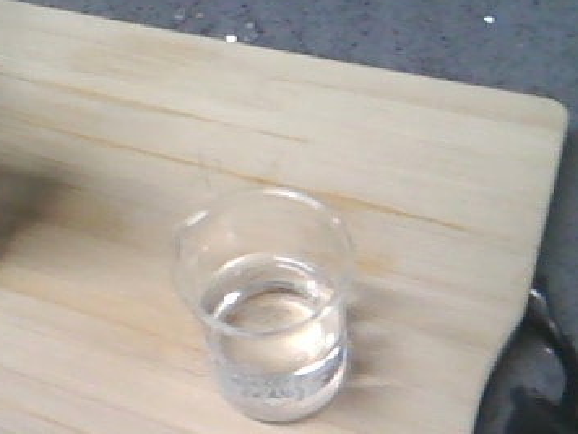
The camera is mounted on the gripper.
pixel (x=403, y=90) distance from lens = 330 mm.
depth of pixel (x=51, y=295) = 278 mm.
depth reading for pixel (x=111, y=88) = 342 mm.
